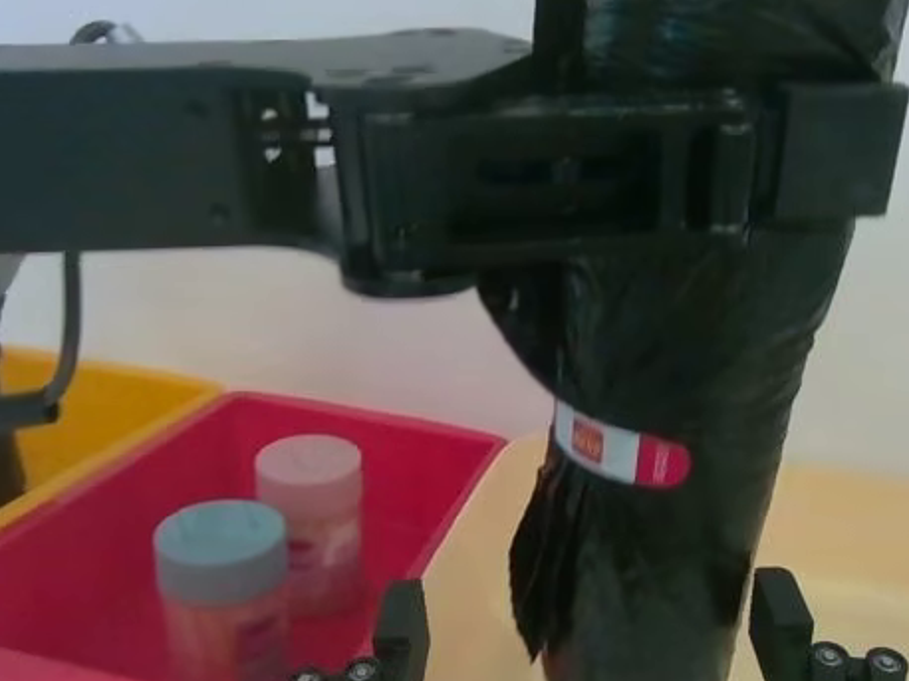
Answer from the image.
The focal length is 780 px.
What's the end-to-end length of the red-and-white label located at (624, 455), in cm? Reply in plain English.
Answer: My estimate is 2.8cm.
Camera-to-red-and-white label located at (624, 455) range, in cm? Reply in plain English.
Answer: Somewhere near 14.8cm.
